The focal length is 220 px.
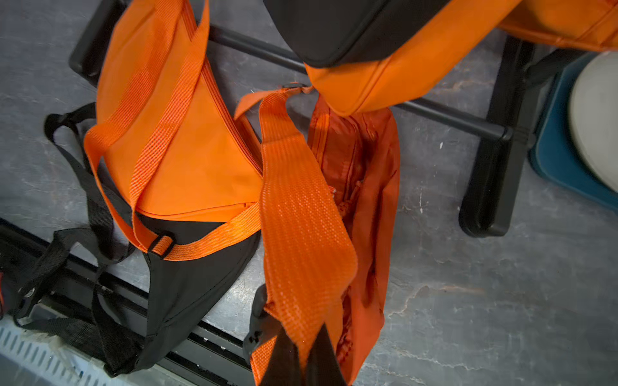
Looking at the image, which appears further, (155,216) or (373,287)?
(155,216)

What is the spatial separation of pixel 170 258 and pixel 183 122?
0.17 m

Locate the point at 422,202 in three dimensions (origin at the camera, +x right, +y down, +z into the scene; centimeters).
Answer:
(16.0, 1.2, 28.7)

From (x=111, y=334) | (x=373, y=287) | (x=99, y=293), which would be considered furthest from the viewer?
(x=99, y=293)

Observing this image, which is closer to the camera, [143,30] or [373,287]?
[373,287]

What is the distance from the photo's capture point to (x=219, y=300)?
27.9cm

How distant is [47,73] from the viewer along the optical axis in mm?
330

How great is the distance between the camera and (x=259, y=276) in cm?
28.0

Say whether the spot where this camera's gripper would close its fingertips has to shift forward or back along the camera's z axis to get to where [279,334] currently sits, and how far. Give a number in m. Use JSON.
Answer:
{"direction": "back", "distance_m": 0.018}

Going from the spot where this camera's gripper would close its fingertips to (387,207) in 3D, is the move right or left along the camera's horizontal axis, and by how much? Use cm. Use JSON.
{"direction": "right", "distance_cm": 10.1}

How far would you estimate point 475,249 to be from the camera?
0.908 feet

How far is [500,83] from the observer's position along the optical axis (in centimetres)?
29.5

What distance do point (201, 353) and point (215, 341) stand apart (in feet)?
0.07

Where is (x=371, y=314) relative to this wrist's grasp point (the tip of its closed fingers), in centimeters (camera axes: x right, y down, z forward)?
(7.0, 6.7, 12.8)

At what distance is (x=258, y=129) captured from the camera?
30.2cm

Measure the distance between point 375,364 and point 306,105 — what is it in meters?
0.33

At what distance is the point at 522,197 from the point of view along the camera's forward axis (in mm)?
283

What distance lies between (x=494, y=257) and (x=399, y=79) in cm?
26.6

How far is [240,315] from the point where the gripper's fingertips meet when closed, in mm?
220

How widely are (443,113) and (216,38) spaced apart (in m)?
0.32

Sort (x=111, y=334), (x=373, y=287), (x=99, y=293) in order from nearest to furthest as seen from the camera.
(x=373, y=287) → (x=111, y=334) → (x=99, y=293)

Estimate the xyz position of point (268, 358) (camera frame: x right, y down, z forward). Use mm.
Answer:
(-20, 88, 123)

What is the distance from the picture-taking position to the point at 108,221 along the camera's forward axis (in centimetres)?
29.4

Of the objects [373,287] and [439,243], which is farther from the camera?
[439,243]

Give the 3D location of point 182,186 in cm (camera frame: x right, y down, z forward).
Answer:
(-15.3, -0.7, 27.5)

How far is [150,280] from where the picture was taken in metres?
0.28

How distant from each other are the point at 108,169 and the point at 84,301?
6.54 inches
